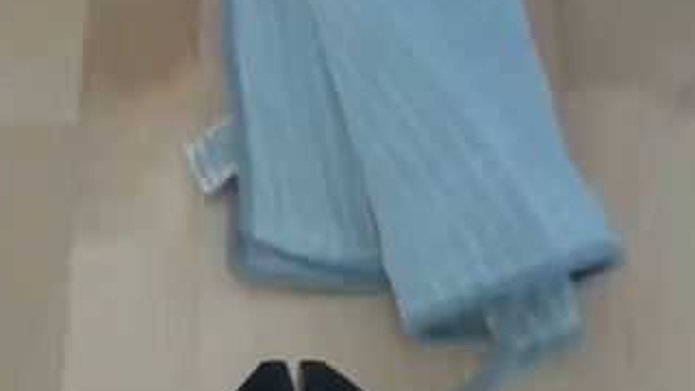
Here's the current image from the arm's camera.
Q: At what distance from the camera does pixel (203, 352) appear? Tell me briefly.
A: Somewhere near 0.240 m.
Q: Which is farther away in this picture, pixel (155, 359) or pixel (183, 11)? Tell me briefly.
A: Pixel (183, 11).
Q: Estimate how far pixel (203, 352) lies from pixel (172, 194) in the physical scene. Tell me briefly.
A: About 0.062 m.
